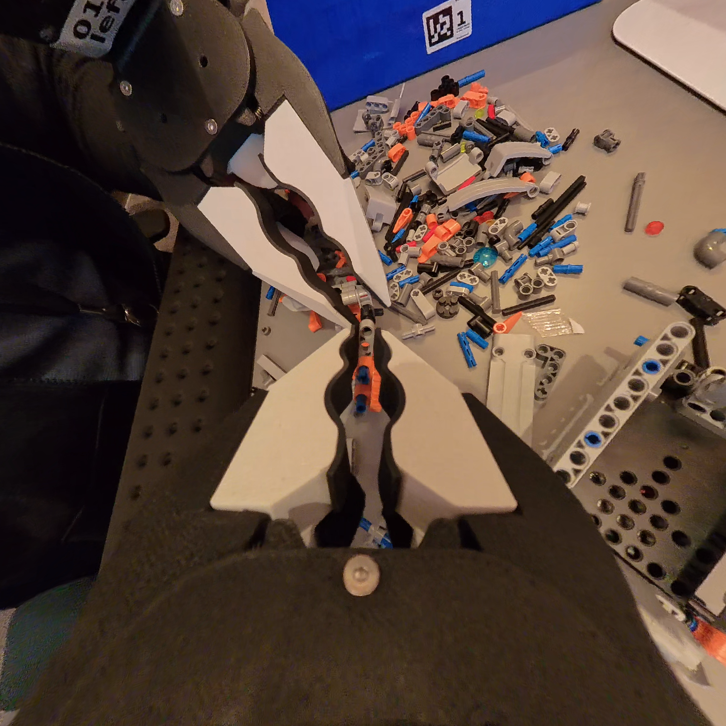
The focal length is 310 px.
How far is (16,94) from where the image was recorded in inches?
9.84

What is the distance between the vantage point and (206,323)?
0.259 metres

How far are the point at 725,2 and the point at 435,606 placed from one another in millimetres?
425

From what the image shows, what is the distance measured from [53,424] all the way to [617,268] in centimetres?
39.0

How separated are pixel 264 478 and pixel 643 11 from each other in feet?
1.394

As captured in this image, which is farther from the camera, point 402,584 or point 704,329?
point 704,329

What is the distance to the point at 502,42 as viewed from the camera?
287mm

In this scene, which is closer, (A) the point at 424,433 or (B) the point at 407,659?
(B) the point at 407,659

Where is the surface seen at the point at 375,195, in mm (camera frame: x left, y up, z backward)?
(-10, 134, -246)

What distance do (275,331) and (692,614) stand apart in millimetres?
269

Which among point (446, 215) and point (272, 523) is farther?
point (446, 215)

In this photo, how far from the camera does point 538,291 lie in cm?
19.6

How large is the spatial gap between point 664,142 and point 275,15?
314 millimetres

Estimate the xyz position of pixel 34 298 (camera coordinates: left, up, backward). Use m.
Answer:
(0.247, 0.049, -0.236)

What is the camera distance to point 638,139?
21.1 centimetres

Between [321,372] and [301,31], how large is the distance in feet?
1.113

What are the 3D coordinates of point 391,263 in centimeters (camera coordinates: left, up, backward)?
(-2.2, 7.9, -24.3)

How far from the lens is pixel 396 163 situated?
0.917 ft

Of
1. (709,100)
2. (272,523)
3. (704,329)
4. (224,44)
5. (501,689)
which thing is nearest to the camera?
(501,689)

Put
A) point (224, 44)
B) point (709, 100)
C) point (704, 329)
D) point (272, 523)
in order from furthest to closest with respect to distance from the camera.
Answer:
point (709, 100)
point (704, 329)
point (224, 44)
point (272, 523)

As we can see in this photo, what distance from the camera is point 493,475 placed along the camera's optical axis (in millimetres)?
70

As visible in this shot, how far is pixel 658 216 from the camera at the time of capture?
19.0 cm

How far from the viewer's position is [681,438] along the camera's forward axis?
133mm
